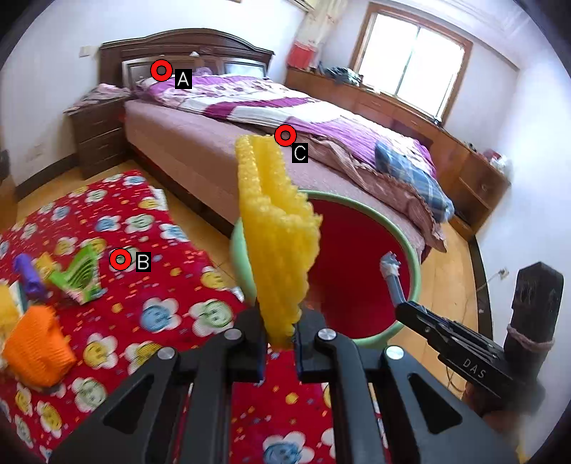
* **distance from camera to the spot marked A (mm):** 1186
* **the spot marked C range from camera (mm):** 807
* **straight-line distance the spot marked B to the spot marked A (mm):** 1874
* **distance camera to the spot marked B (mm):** 194
